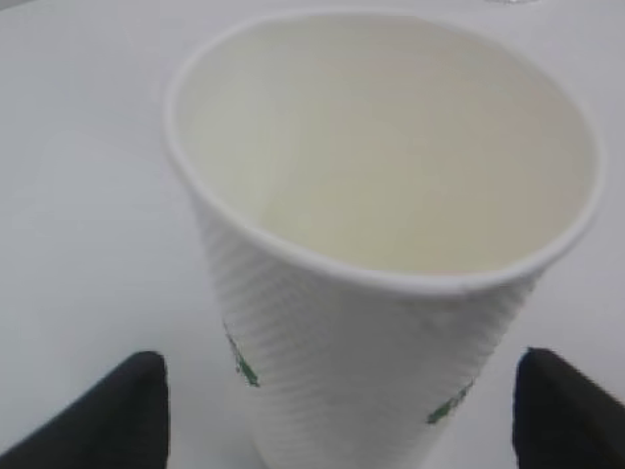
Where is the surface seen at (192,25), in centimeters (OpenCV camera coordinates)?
(-7.2, -12.5, 39.3)

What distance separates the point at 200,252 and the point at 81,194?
6.4cm

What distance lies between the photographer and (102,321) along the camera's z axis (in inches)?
9.23

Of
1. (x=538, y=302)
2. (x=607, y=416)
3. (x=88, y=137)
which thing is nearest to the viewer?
(x=607, y=416)

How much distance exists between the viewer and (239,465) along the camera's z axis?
0.646 feet

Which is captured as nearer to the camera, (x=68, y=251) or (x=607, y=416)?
(x=607, y=416)

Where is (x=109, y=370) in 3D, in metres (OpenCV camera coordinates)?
(-0.068, 0.045, 0.221)

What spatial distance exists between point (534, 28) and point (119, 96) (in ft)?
0.824

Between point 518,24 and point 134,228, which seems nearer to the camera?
point 134,228

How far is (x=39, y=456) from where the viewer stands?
84mm

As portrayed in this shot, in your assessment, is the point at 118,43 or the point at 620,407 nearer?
the point at 620,407

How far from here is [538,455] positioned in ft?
0.350

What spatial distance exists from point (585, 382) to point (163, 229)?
198 millimetres

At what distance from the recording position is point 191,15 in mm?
403

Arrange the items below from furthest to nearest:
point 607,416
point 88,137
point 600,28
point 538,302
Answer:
1. point 600,28
2. point 88,137
3. point 538,302
4. point 607,416

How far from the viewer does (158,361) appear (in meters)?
0.115

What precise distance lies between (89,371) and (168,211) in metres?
0.080

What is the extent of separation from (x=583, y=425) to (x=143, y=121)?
0.897 feet

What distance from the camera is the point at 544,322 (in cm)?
23.8

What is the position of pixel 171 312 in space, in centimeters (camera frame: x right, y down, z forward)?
(-5.1, 2.8, 23.8)

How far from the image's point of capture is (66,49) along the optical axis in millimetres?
370

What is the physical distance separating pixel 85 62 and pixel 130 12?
61 millimetres

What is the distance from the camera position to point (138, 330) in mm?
232
